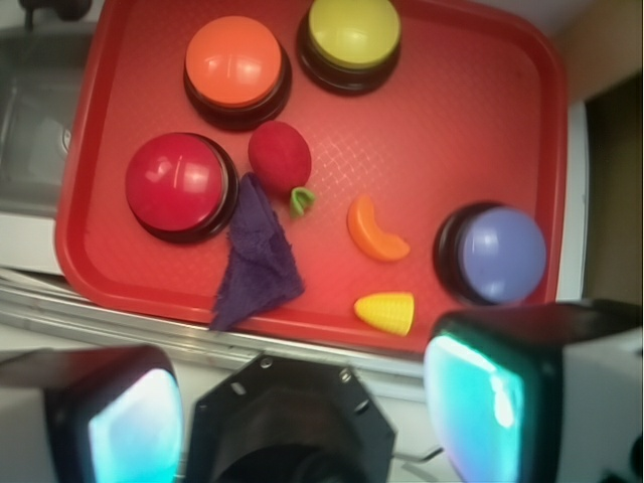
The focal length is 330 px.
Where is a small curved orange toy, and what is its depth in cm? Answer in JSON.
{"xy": [374, 229], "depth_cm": 26.1}
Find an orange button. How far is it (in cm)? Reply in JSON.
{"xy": [234, 63], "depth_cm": 23.6}
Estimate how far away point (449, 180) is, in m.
0.28
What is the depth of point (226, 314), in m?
0.25
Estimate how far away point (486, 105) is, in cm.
28.1
